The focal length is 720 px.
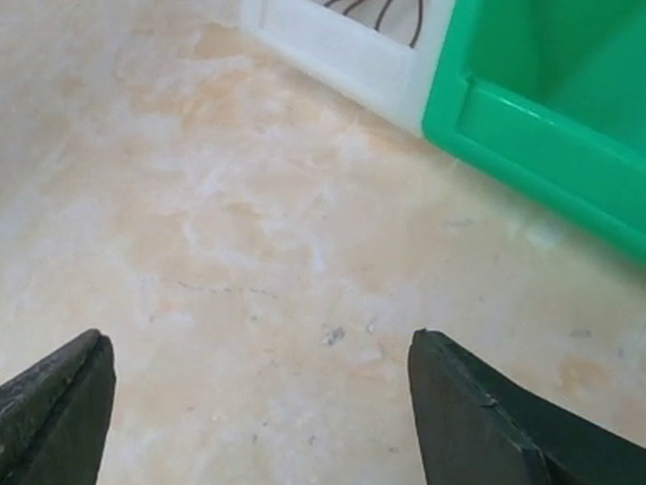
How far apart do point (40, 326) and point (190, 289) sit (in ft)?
0.25

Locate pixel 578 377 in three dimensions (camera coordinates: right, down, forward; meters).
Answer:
(0.080, 0.043, 0.231)

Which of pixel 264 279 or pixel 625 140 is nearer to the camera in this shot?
pixel 625 140

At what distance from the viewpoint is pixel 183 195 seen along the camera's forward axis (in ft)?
1.10

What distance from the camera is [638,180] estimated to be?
0.21 m

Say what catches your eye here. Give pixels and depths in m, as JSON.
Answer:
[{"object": "white bin", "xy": [323, 17], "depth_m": 0.299}]

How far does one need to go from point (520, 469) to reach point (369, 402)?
166mm

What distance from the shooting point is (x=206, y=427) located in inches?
10.44

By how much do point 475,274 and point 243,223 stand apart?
106 mm

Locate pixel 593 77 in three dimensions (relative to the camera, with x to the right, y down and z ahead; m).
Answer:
(0.106, -0.065, 0.288)

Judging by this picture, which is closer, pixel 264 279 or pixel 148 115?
pixel 264 279

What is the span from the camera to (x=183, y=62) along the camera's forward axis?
1.290ft

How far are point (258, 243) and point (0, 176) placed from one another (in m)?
0.18

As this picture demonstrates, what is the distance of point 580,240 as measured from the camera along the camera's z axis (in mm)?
256

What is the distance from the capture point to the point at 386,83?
0.914ft

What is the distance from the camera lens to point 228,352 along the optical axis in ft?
0.92

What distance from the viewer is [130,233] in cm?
33.4
